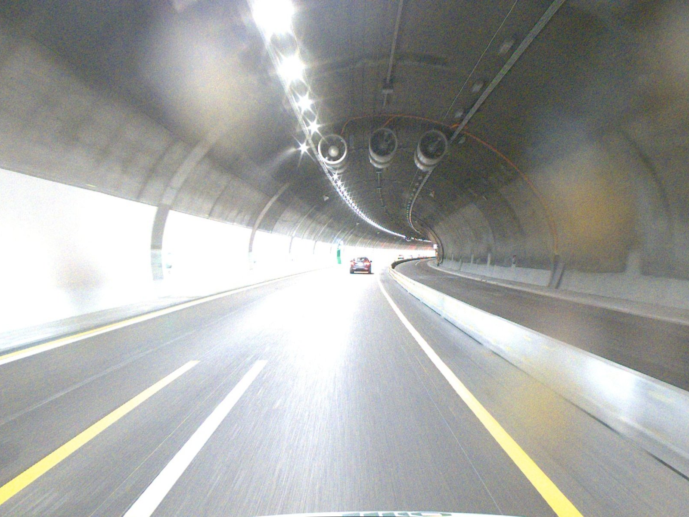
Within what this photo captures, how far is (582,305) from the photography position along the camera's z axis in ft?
72.3

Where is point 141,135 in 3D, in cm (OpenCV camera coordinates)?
(-551, -318, 1897)

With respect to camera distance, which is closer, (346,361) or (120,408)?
(120,408)

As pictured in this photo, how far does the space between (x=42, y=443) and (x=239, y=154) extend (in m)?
24.4

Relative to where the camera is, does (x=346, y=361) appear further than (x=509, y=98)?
No

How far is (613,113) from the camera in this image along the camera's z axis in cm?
2104

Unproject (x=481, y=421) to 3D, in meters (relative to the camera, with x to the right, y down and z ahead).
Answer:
(1.31, 1.48, 6.59)

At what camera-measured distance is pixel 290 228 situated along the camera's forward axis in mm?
60938

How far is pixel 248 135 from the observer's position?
1104 inches

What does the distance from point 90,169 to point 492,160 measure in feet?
79.0

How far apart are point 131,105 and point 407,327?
8510 millimetres

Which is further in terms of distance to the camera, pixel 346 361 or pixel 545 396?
pixel 346 361

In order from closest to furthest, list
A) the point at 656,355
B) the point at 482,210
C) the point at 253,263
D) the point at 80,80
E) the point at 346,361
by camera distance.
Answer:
the point at 346,361 → the point at 656,355 → the point at 80,80 → the point at 253,263 → the point at 482,210

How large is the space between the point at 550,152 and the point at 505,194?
12.0 m

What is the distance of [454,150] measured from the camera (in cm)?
3978

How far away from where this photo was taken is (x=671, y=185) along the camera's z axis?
20719mm

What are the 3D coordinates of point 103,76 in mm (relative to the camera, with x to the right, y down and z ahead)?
(-5109, -3690, 14856)

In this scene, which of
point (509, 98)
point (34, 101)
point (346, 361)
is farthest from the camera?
point (509, 98)

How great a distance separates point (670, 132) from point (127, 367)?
633 inches

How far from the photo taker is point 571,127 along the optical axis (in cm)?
2446

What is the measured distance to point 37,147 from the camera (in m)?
14.3

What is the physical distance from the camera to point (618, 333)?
14.1m

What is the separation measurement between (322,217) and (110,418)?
69883mm
